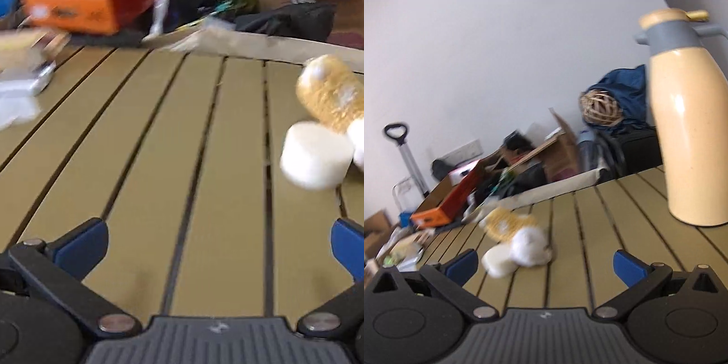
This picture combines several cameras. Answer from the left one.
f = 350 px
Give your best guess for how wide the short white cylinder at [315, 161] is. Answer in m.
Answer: 0.058 m
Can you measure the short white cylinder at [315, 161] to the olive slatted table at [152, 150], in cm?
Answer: 14.4 cm
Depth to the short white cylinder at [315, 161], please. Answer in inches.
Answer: 10.7 in
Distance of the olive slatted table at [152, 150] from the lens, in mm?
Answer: 317 mm
